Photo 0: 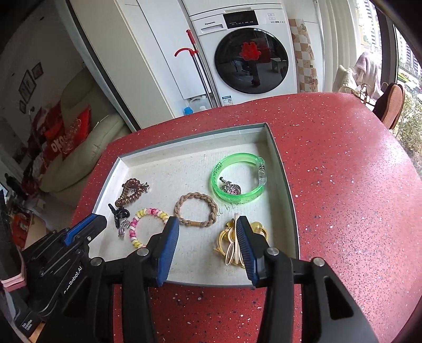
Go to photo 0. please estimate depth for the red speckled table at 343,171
6.7 in
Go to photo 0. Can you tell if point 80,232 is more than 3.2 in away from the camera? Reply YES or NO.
YES
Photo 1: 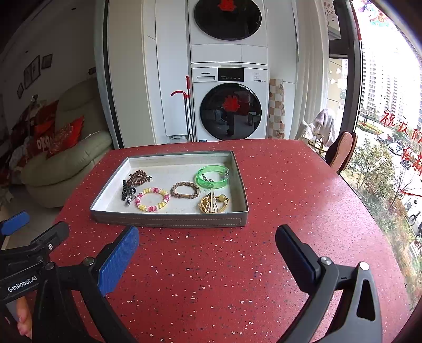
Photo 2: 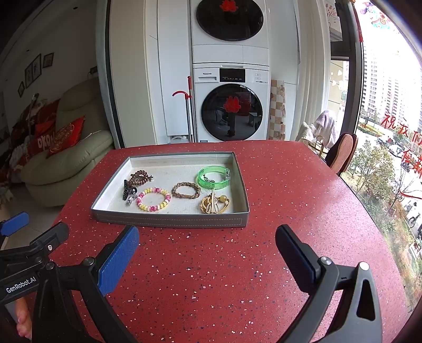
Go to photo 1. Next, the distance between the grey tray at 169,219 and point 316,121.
35.7 in
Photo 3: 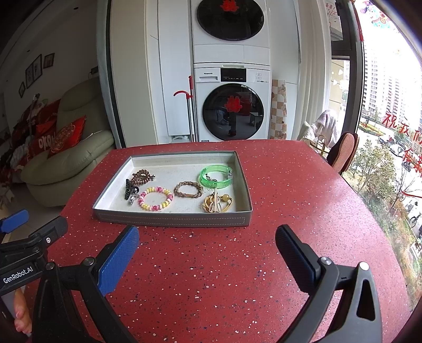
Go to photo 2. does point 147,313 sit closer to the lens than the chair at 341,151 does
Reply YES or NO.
YES
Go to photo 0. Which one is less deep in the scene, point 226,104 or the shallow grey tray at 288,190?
the shallow grey tray at 288,190
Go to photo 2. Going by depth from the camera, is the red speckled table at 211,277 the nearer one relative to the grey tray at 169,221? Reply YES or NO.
YES
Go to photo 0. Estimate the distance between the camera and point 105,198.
10.1 in
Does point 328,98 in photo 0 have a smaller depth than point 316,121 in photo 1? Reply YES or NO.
YES
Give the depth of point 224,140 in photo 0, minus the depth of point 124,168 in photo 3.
-5.1 in
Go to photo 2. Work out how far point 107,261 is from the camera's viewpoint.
2.5 in
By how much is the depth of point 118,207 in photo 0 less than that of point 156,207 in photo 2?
2.2 in
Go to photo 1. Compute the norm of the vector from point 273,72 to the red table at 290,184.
50.1 in
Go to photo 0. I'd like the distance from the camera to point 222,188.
8.1 in
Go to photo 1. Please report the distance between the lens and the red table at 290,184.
13.4 in
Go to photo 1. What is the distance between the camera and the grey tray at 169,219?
9.7 in
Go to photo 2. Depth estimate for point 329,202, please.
11.1 in
